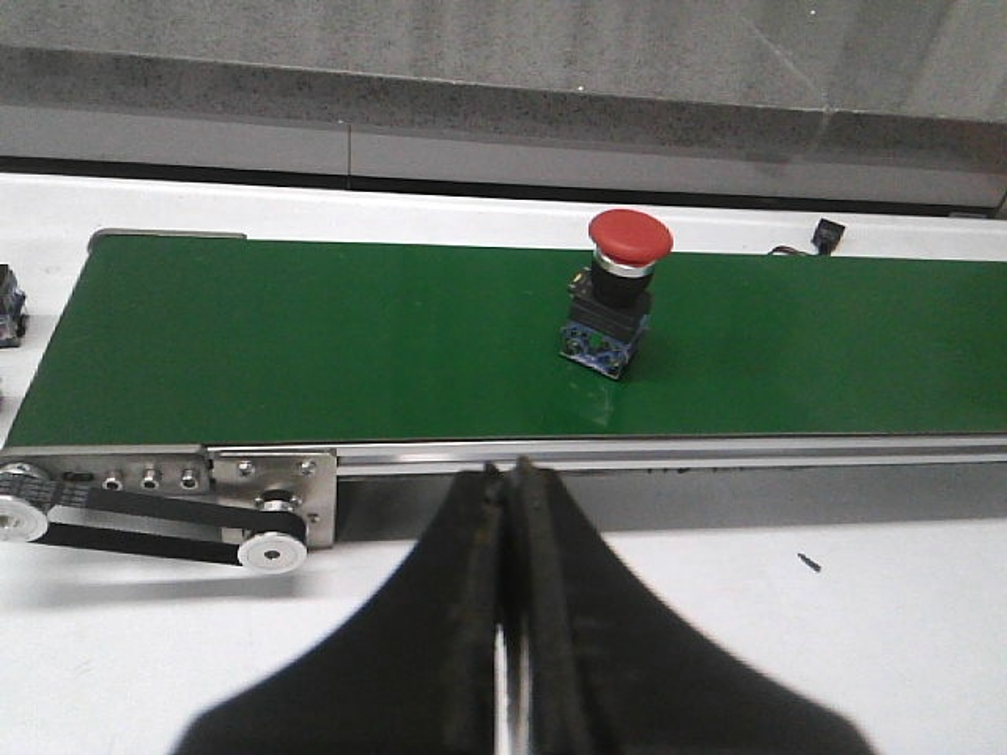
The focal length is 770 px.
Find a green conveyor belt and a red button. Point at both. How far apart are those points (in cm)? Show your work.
Green conveyor belt: at (191, 338), depth ≈ 36.7 cm
Red button: at (634, 239), depth ≈ 35.9 cm
Gap in the image plane ≈ 21.3 cm
Depth gap = 36.7 − 35.9 = 0.8 cm
Straight-line distance = √(gap in the image plane² + depth gap²) = √(21.3² + 0.8²) = 21.3 cm
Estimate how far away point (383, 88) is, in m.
0.56
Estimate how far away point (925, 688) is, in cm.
36.5
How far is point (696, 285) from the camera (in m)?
0.46
